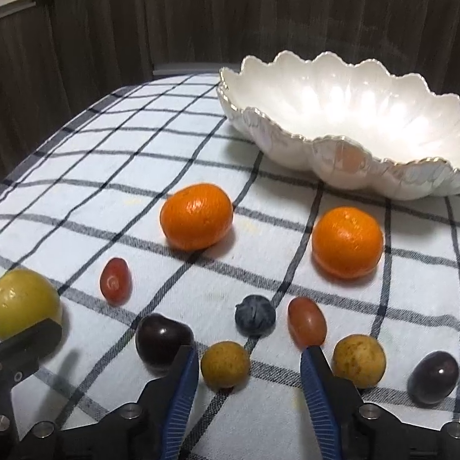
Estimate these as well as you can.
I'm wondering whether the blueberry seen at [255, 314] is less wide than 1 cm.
no
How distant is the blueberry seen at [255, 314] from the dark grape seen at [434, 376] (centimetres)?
About 9.6 cm apart.
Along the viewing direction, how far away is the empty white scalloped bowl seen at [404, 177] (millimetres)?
Close to 176 mm.
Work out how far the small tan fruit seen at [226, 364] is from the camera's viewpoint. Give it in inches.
The camera is 5.2 in from the small tan fruit seen at [226, 364].
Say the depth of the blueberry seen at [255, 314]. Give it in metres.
Around 0.153 m.
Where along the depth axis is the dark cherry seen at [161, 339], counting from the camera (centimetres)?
Looks like 13.4 cm.
